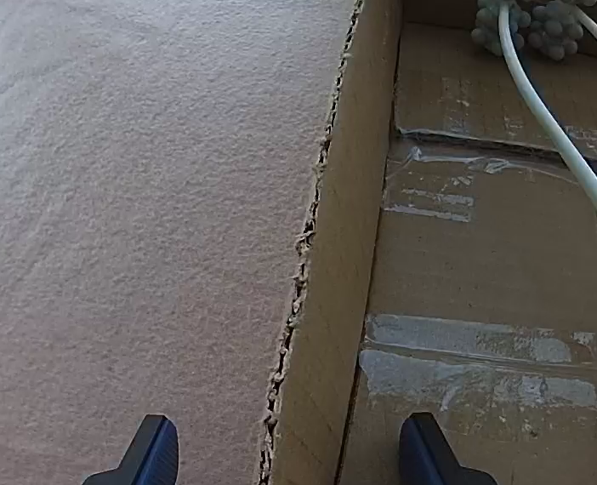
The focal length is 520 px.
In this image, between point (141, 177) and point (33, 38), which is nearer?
point (141, 177)

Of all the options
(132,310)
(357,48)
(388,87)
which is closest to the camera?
(357,48)

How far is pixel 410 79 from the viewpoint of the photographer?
198 mm

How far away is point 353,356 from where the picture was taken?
0.131 m

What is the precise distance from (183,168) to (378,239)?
0.076 meters

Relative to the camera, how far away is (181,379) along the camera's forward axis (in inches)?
5.61

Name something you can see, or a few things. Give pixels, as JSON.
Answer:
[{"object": "cardboard box", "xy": [351, 200]}]

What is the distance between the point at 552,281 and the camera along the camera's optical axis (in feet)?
0.485

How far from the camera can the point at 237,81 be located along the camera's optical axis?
21.2 cm

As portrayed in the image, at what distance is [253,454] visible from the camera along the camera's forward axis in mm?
130

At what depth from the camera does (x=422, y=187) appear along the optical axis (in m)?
0.171

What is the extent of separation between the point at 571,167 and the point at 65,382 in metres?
0.163

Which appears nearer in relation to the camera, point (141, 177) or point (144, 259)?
point (144, 259)

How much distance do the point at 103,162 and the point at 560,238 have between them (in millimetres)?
167

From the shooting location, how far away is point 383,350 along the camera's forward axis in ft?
0.457

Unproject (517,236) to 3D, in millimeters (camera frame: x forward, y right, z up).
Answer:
(158, 70, 3)

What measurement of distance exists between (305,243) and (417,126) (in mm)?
112

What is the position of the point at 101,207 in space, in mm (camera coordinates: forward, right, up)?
(179, -71, 14)
